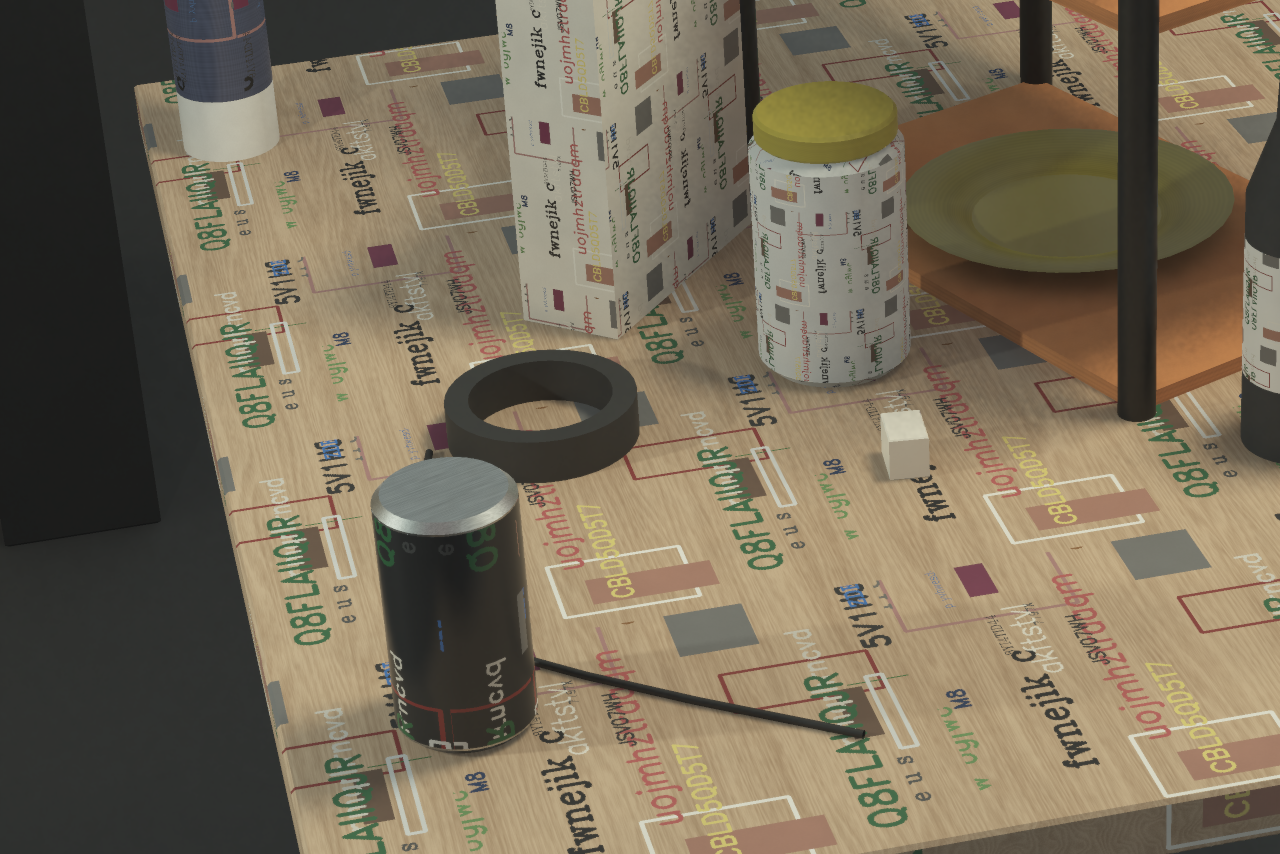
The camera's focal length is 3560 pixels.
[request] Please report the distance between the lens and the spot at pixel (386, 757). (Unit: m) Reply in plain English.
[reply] 1.62 m from the camera.
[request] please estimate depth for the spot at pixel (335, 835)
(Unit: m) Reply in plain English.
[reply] Roughly 1.57 m from the viewpoint.
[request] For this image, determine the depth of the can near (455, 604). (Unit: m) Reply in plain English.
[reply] Close to 1.57 m.
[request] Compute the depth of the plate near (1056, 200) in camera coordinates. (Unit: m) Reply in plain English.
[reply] 2.05 m, roughly.
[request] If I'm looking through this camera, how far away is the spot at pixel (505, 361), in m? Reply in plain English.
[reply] Around 1.90 m.
